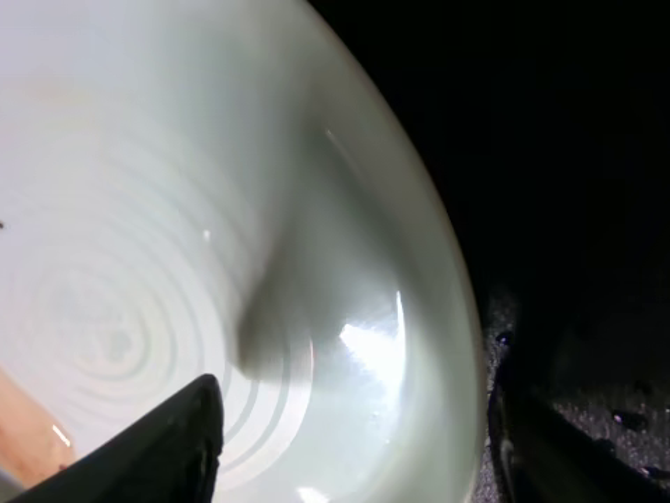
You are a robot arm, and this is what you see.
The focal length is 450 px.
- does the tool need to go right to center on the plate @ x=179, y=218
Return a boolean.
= false
